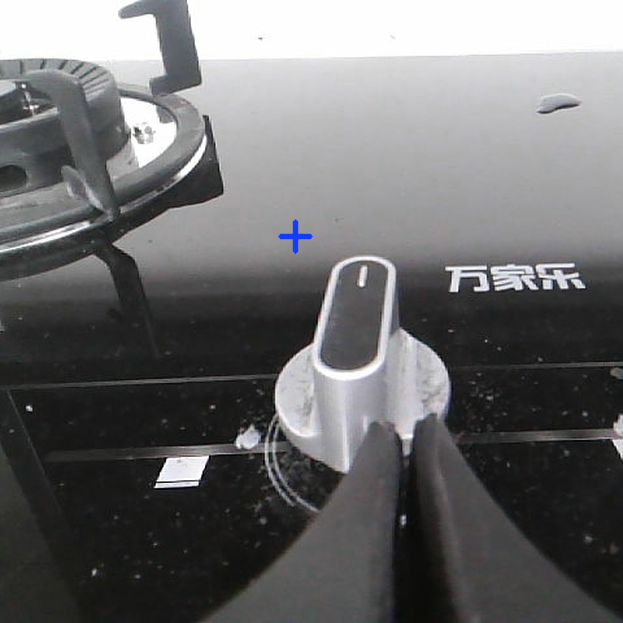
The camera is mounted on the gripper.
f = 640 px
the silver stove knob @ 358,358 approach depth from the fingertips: 20 millimetres
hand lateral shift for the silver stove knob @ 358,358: left by 9 millimetres
